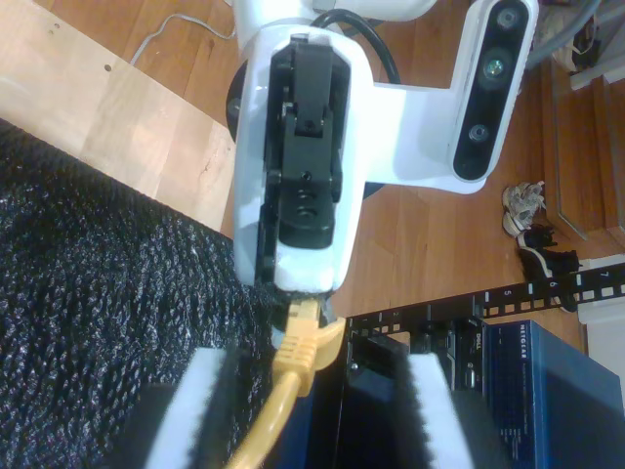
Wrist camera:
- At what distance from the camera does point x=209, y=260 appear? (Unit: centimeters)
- 55 cm
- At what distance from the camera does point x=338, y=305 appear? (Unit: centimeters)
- 182 cm
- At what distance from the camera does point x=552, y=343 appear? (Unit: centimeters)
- 54 cm
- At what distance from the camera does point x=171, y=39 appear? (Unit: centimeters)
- 168 cm
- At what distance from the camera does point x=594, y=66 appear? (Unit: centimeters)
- 334 cm
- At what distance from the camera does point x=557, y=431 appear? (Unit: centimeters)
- 51 cm
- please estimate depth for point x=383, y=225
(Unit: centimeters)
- 207 cm
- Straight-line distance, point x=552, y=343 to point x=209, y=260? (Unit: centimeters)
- 32 cm
